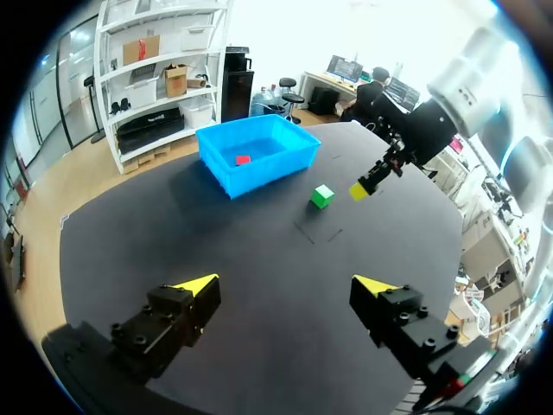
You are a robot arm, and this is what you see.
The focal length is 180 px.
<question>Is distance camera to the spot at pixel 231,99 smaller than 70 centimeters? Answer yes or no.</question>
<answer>No.</answer>
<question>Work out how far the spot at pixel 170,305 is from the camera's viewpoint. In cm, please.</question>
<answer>Approximately 6.0 centimeters.</answer>
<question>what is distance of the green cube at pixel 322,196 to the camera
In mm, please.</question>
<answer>Approximately 333 millimeters.</answer>
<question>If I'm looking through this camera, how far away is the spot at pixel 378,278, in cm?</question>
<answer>Approximately 27.2 centimeters.</answer>
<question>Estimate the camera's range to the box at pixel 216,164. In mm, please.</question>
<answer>Approximately 304 millimeters.</answer>
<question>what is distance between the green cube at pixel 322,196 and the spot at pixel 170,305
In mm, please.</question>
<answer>Approximately 306 millimeters.</answer>
